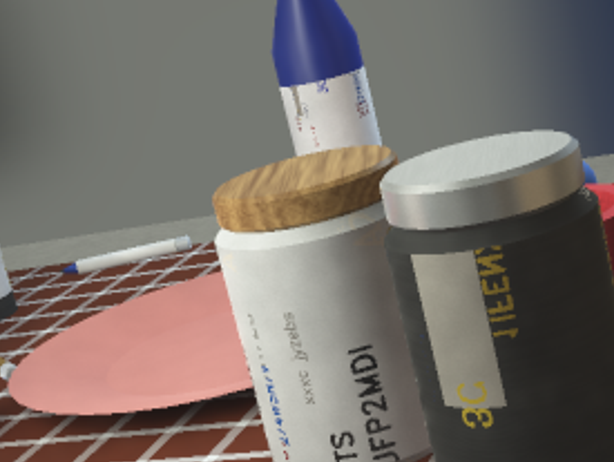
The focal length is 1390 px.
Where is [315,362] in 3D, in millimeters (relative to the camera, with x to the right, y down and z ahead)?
(4, 53, 555)

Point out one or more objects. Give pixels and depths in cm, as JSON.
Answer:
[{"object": "jar", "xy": [322, 313], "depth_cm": 54.9}]

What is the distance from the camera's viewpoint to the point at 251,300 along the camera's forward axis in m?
0.562

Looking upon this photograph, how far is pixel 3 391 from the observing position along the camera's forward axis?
32.14 inches

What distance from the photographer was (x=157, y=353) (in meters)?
0.802

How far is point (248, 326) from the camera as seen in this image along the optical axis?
570 mm

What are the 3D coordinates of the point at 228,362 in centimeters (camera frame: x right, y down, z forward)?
(-4.2, 7.2, 75.3)

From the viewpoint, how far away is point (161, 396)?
0.719 meters

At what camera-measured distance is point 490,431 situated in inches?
16.40

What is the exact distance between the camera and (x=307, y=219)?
544 mm

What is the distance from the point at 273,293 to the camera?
1.813ft
